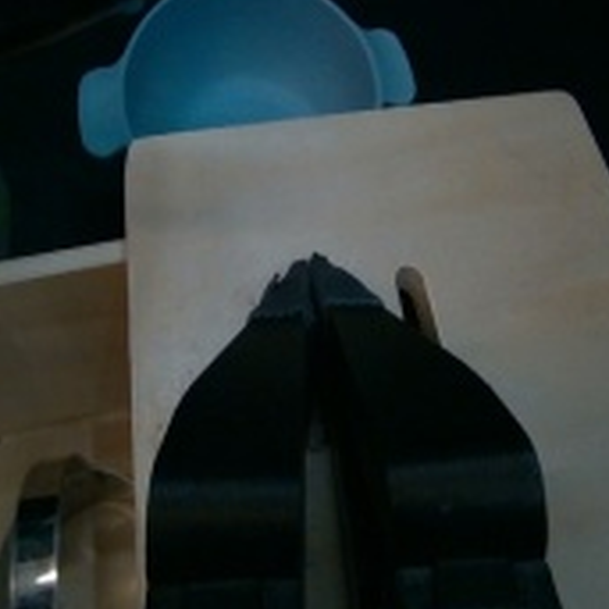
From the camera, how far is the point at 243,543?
2.85 inches

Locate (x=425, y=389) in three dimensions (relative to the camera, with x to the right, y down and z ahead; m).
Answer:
(0.019, 0.010, 0.089)

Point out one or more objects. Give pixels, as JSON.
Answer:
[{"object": "blue-grey bowl", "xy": [251, 65]}, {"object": "pale wooden box", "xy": [432, 222]}]

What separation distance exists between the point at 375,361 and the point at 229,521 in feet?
0.119

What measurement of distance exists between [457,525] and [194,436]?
0.120 feet

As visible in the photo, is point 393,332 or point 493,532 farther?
point 393,332

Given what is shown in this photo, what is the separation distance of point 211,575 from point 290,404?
0.92 inches

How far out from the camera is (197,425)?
0.271ft

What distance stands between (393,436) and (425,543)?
0.46 inches

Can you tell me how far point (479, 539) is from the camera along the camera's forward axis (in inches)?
2.93

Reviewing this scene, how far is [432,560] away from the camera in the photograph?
0.074 meters

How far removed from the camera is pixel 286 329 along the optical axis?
0.110m

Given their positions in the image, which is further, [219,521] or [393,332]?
[393,332]

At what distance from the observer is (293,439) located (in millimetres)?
80

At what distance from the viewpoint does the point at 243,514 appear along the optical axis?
2.85 inches

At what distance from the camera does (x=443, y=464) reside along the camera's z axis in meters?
0.076

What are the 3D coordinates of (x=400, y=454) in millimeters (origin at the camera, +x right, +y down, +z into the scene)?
(13, 15, 77)
